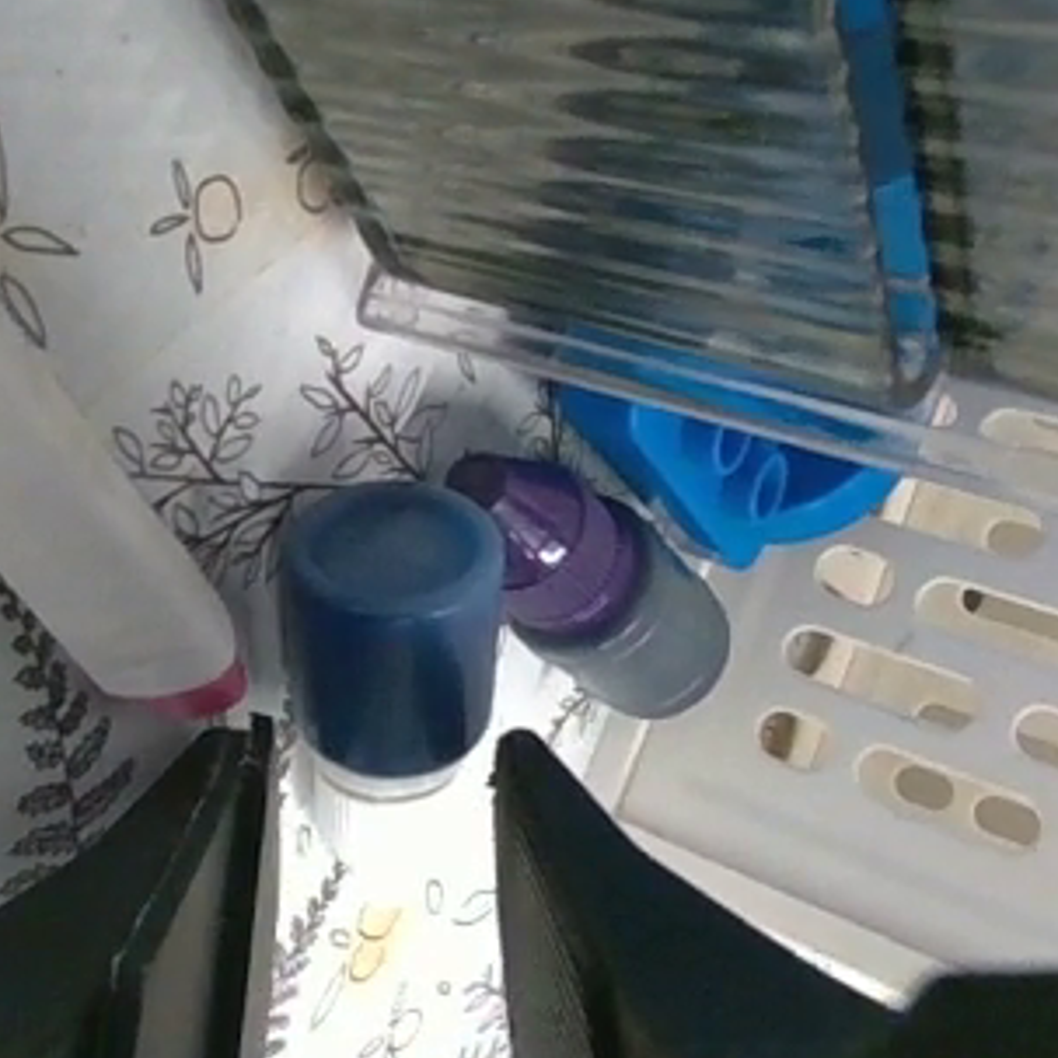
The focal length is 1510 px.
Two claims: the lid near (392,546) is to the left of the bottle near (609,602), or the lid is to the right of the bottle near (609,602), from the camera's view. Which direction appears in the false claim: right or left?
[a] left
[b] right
b
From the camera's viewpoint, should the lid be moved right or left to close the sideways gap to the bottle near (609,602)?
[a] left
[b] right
b
